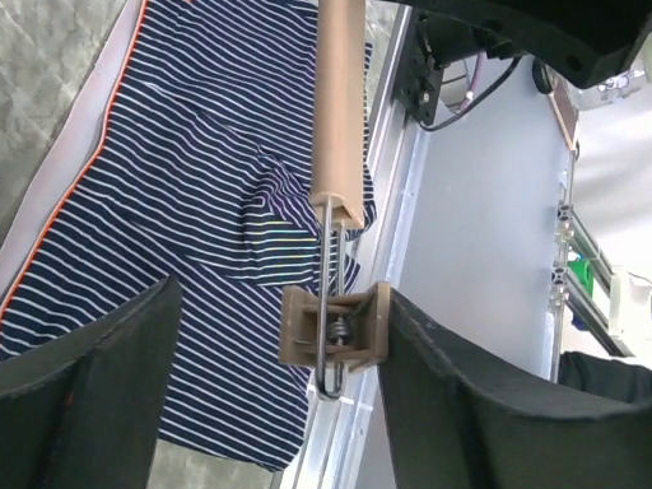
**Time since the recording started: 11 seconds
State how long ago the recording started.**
The recording started 11 seconds ago.

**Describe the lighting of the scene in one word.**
Bright

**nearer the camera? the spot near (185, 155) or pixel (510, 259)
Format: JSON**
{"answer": "spot near (185, 155)"}

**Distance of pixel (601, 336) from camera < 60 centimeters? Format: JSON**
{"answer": false}

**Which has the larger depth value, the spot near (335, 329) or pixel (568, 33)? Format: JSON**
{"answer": "pixel (568, 33)"}

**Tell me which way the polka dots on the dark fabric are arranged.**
It has stripes, not polka dots.

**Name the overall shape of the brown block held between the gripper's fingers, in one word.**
Rectangular

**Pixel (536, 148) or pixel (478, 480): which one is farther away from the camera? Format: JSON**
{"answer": "pixel (536, 148)"}

